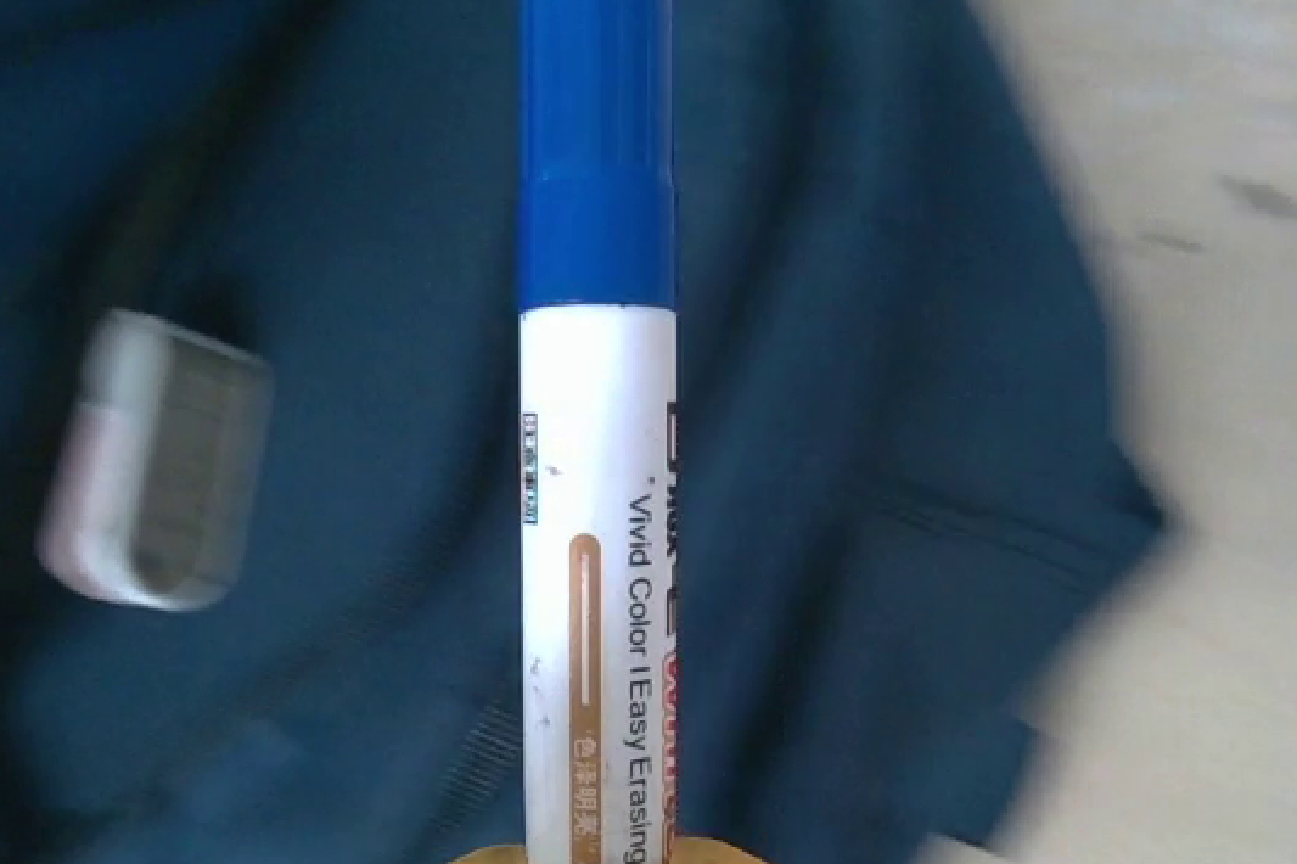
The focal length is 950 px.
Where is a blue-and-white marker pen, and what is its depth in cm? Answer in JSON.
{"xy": [597, 237], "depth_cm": 6.3}
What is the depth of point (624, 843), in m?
0.068
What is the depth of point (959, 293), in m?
0.203
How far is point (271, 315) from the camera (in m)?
0.242
